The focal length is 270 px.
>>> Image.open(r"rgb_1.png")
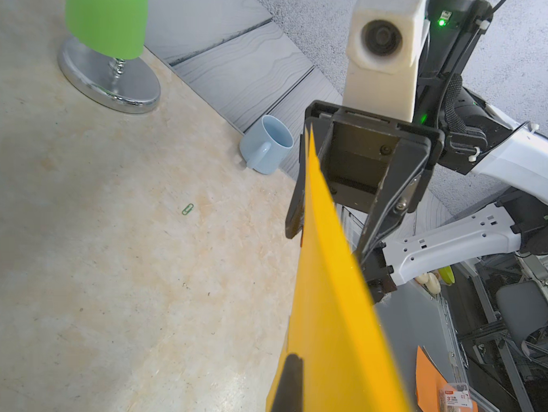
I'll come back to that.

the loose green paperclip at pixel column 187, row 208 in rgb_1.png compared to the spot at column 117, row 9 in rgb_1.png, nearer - The spot at column 117, row 9 in rgb_1.png
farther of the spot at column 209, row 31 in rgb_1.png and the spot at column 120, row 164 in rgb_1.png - The spot at column 209, row 31 in rgb_1.png
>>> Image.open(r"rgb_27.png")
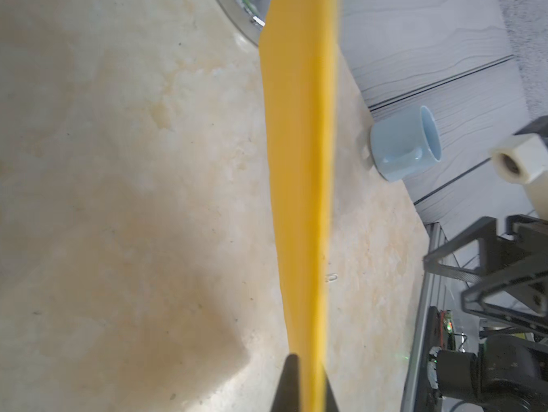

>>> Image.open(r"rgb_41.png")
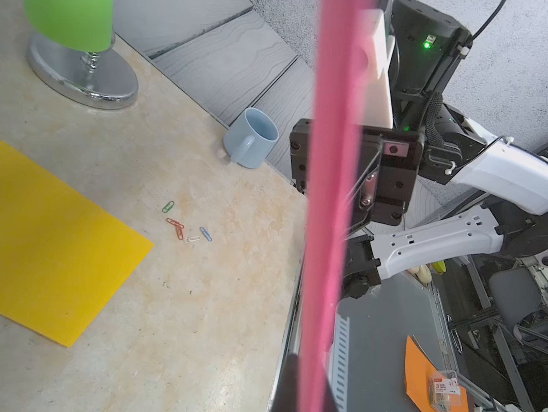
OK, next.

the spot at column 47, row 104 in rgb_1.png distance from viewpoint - 40.4 cm
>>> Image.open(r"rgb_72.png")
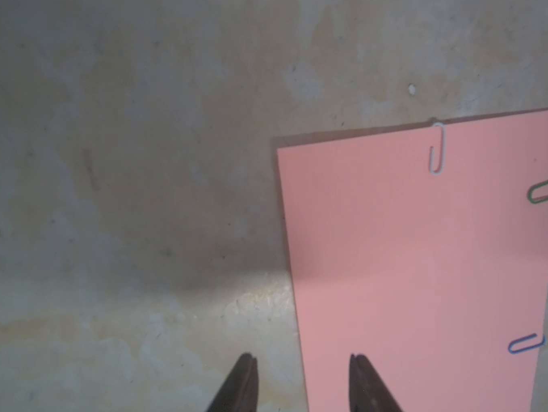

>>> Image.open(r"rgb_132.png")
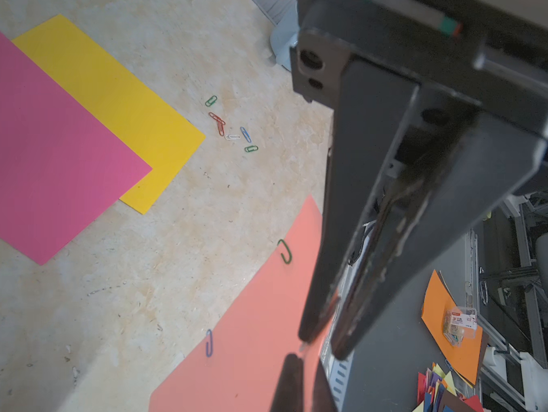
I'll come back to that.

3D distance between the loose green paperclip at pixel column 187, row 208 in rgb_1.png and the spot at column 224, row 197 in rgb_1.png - 8.3 cm
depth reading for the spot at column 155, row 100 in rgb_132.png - 39.1 cm
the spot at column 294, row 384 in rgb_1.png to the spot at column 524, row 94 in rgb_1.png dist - 75.2 cm
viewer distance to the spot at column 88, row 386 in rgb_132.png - 26.9 cm
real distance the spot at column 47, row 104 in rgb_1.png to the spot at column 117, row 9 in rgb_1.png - 17.7 cm
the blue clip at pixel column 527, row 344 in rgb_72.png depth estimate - 14.9 cm
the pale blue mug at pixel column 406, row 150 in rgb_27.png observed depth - 39.5 cm
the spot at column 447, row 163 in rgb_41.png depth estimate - 26.5 cm
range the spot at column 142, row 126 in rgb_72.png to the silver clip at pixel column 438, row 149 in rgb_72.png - 12.1 cm
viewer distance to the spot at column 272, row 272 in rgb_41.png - 50.8 cm
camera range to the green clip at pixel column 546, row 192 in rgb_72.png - 12.7 cm
